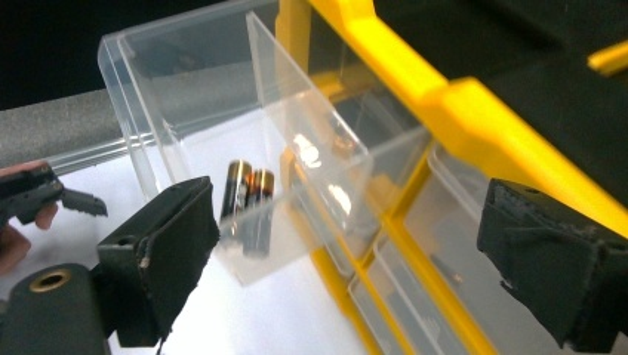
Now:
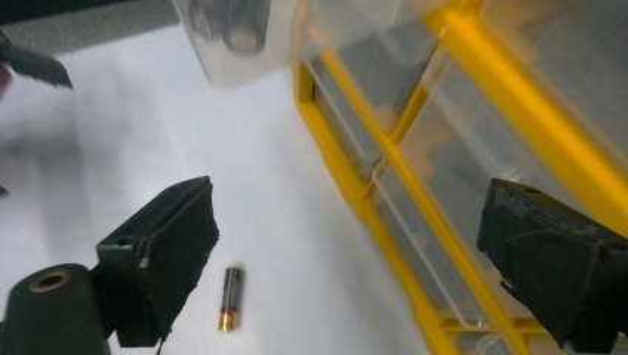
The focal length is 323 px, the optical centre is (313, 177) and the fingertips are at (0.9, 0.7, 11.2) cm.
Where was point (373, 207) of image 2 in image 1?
[353, 305]
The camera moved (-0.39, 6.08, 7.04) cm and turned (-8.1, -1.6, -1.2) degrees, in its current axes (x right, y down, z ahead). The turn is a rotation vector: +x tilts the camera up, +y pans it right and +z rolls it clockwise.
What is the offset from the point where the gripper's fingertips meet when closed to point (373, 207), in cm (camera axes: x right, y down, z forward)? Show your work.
Same point in image 1: (353, 305)
Lens distortion: small
Corrected for the turn = (353, 305) rotated by (8.1, 1.6, 1.2) degrees = (358, 256)
Disparity in y = 256 - 207 = 49 px
Pixels from centre = 256 - 177 = 79 px
Depth = (focal length × move down - pixels from centre × move ahead) / disparity = (323 × 6.08 - 79 × 7.04) / 49 = (1963.84 - 556.16) / 49 = 1407.68 / 49 = 28.7 cm
Right of the camera = (x - centre x) × depth / focal length = (373 - 313) × 28.7 / 323 = 5.3 cm
Down from the camera = (y - centre y) × depth / focal length = (207 - 177) × 28.7 / 323 = 2.7 cm
Offset = (right, down, depth) - fingertips = (5.3, 2.7, 28.7) - (0.9, 0.7, 11.2) = (4.4, 2.0, 17.5) cm
If I closed now, would that point be between the fingertips? no
